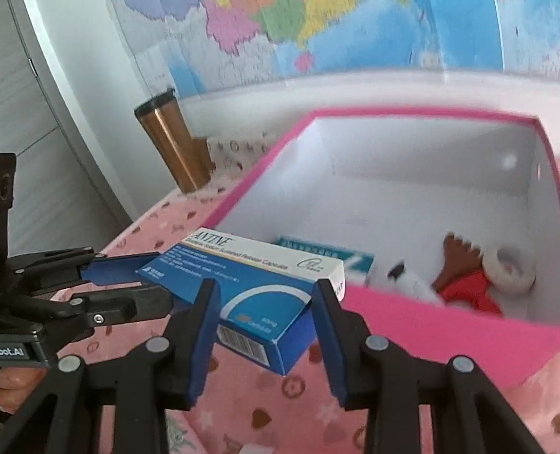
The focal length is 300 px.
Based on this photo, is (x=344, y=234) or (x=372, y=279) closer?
(x=372, y=279)

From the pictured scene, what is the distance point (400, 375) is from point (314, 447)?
0.583 feet

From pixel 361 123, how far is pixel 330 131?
0.05m

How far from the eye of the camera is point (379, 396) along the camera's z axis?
0.06 metres

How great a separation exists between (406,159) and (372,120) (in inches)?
2.60

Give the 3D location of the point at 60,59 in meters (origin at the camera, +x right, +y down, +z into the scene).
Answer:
(-1.012, -0.770, 0.941)

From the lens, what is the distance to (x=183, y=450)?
18.2cm

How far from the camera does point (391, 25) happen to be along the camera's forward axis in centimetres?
27.7

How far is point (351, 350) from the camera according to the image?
78mm

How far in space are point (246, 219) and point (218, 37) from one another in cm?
35.4

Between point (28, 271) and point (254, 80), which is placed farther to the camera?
point (254, 80)

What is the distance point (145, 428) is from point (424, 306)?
0.14 meters

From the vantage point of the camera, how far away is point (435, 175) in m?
0.34

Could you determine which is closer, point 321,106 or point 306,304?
point 306,304

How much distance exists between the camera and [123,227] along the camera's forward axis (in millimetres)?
1444

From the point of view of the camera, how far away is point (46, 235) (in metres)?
1.12

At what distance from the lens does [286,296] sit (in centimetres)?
12.4

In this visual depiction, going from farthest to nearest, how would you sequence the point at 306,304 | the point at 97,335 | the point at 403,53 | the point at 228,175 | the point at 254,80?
the point at 228,175
the point at 254,80
the point at 97,335
the point at 403,53
the point at 306,304

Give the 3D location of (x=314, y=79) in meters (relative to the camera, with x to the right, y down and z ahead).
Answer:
(0.053, -0.215, 0.398)

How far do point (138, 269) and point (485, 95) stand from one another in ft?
1.27

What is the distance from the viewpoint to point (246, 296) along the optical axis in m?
0.13

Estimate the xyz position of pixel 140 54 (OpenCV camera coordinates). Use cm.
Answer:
(-34.4, -42.9, 59.6)

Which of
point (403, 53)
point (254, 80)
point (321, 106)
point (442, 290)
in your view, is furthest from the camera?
point (254, 80)
